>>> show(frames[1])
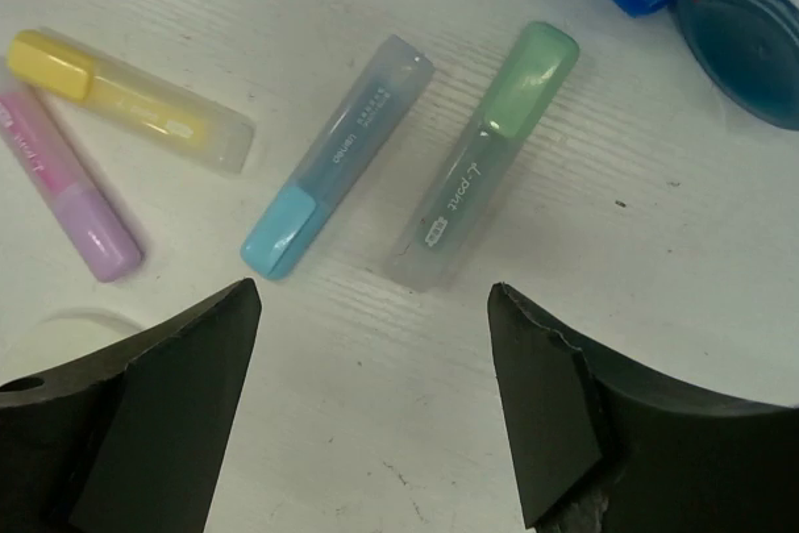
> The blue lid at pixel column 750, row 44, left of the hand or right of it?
right
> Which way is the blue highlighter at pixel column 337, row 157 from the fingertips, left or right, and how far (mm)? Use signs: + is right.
-18
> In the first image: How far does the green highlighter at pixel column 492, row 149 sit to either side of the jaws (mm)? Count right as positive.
45
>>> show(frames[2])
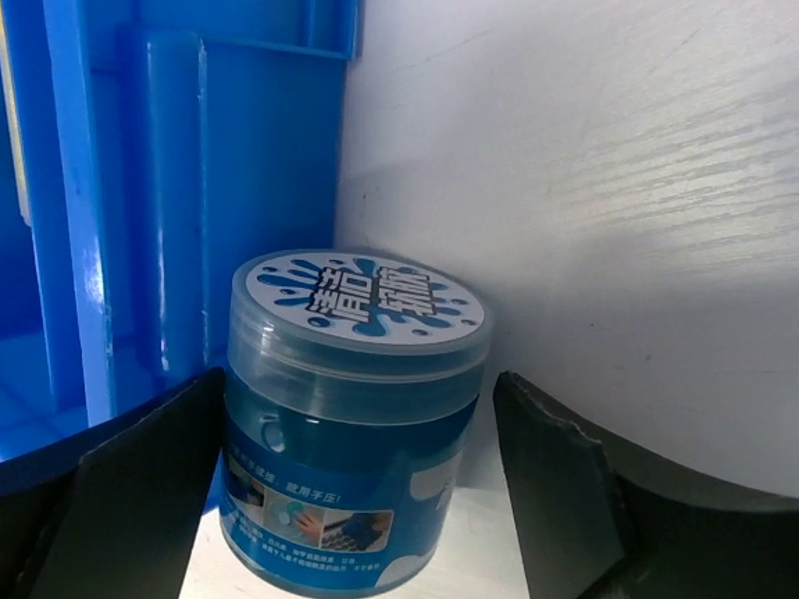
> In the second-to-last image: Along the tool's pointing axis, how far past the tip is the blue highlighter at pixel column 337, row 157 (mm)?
79
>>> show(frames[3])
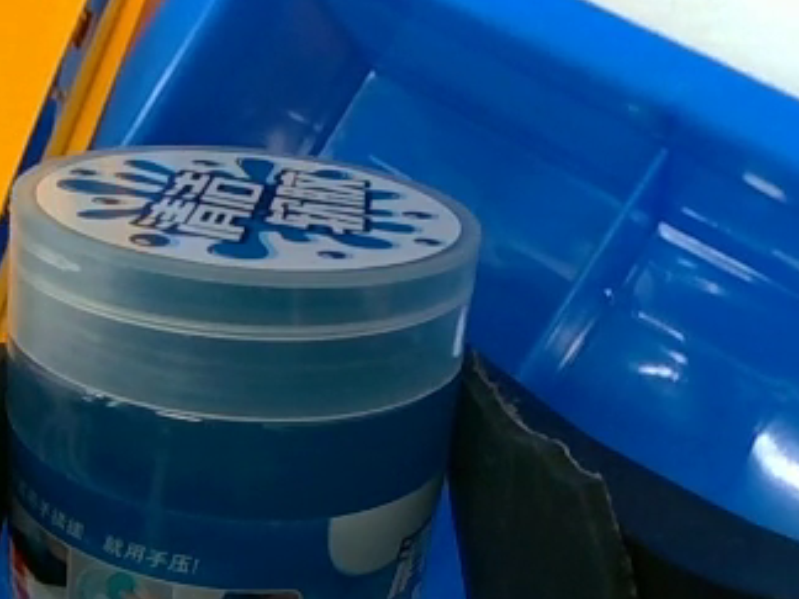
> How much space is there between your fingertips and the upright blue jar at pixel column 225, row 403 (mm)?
44
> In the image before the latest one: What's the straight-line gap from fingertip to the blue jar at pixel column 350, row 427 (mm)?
39
